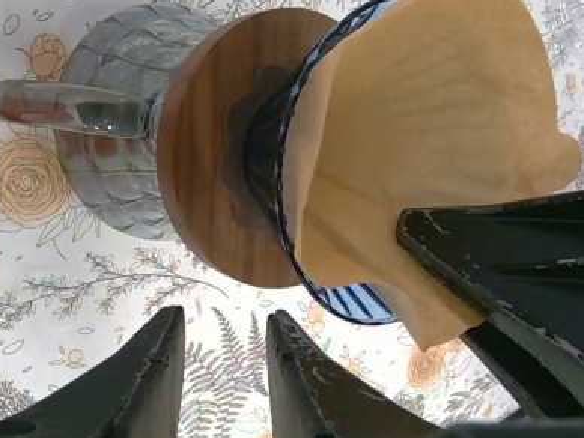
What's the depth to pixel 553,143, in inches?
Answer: 7 inches
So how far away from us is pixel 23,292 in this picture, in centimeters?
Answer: 27 centimeters
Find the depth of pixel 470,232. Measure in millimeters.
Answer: 190 millimeters
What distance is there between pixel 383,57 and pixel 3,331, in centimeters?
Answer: 21 centimeters
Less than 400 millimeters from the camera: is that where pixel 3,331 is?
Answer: Yes
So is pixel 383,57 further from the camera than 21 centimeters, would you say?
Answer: No
